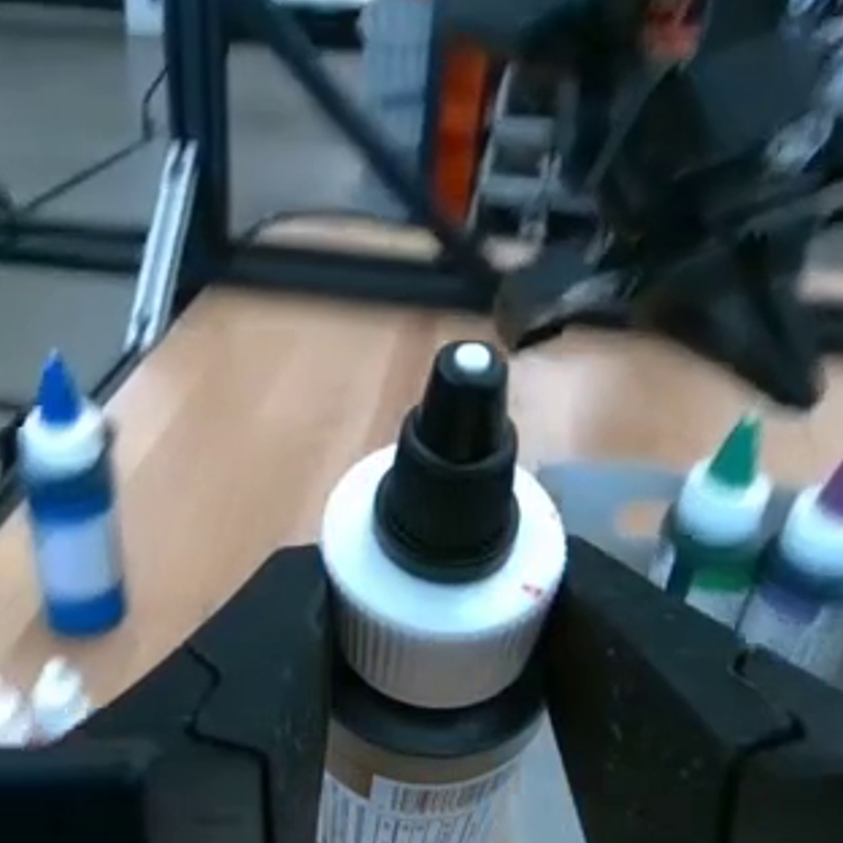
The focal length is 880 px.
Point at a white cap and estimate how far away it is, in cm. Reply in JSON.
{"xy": [439, 641], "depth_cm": 8.7}
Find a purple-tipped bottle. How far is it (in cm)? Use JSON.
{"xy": [817, 563], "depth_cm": 28.7}
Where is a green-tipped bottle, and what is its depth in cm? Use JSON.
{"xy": [709, 536], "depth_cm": 29.7}
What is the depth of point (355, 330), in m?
0.626
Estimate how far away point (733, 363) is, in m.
0.348
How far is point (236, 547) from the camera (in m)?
0.413
